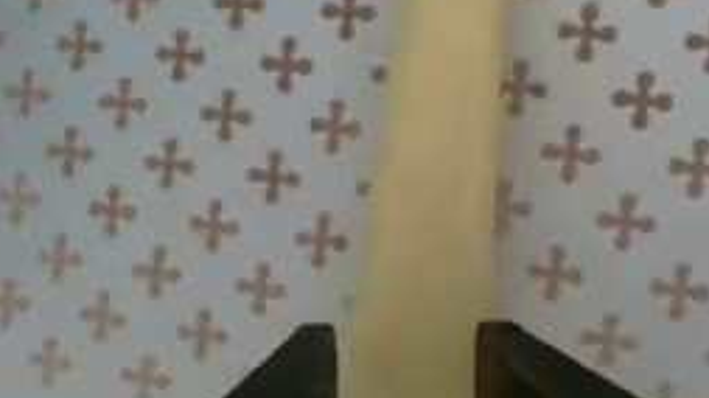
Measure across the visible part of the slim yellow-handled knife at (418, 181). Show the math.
Actual size ≈ 1.6 cm
Edge pixels: (373, 178), (493, 188)
Size in pixels = sqrt((493 - 373)^2 + (188 - 178)^2) = 120 px
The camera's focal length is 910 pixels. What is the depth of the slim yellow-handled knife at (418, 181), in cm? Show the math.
Distance = focal length * actual size / size in pixels = 910 * 1.6 / 120 = 12.1 cm
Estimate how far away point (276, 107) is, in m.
0.13
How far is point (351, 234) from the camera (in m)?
0.13
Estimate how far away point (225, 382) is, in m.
0.14
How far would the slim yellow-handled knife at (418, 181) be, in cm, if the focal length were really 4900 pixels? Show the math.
Distance = focal length * actual size / size in pixels = 4900 * 1.6 / 120 = 65.3 cm
